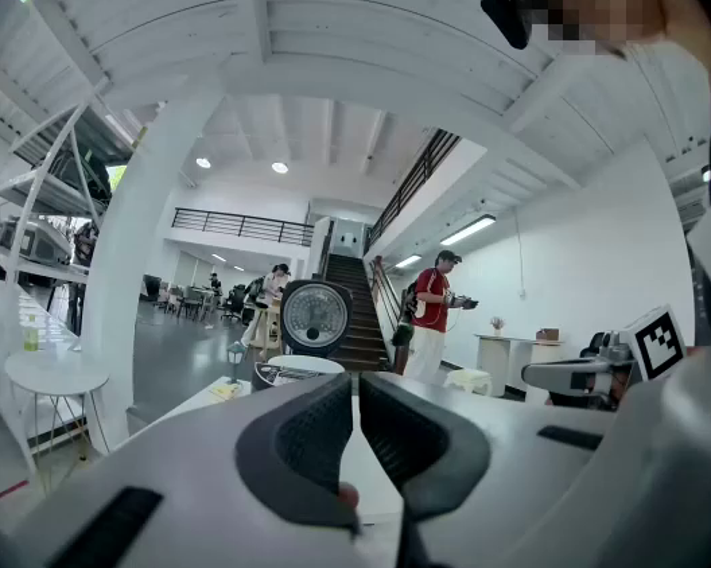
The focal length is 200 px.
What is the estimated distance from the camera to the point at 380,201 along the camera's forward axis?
644.8 centimetres

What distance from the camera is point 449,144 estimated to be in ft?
7.509

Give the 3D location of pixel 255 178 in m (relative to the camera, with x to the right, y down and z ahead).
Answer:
(-3.295, -3.457, 5.769)

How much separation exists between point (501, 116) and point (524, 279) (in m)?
1.946

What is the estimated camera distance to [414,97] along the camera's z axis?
3.589 feet

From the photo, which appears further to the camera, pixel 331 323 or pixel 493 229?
pixel 493 229

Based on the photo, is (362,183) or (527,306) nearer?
(527,306)

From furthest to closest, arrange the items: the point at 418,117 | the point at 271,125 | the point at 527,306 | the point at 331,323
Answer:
the point at 271,125
the point at 527,306
the point at 418,117
the point at 331,323

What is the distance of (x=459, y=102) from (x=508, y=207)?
6.656 ft

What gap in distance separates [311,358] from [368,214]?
21.082 ft

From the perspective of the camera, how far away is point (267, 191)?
586.5cm

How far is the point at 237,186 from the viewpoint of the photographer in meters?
5.696

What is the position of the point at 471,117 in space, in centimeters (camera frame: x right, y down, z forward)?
(88.9, -124.7, 113.9)

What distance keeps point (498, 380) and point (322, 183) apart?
6.669 meters

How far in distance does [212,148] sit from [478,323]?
819.1 cm

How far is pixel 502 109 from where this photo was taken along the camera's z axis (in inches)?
45.94

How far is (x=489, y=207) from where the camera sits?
260.2 centimetres

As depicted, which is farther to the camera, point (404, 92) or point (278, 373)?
point (404, 92)

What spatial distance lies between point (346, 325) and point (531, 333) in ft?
8.291

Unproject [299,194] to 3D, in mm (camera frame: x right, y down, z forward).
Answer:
(-1794, -2873, 6040)

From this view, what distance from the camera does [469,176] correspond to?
1.838m

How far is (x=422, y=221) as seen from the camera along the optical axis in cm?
307.1

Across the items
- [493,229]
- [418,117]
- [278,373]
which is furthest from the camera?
[493,229]
